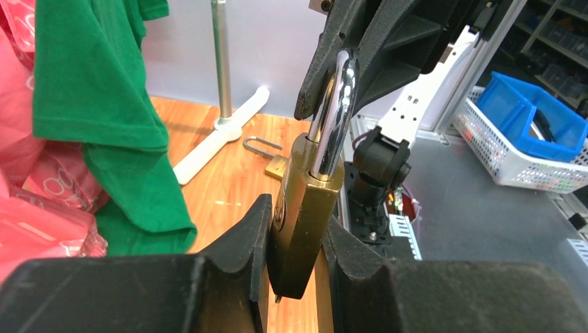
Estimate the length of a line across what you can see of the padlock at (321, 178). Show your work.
Physical size ≈ 1.7 cm
Opposite edges: (287, 168), (342, 185)
Size in the image = √((342 − 287)² + (185 − 168)²) = 58 px
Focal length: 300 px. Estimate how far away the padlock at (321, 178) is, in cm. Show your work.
Depth = focal length × physical size / size in the image = 300 × 1.7 / 58 = 8.8 cm
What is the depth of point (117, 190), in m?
0.360
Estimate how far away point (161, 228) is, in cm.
41.6
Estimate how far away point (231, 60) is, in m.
0.710
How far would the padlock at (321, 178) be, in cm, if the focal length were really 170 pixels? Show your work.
Depth = focal length × physical size / size in the image = 170 × 1.7 / 58 = 5.0 cm
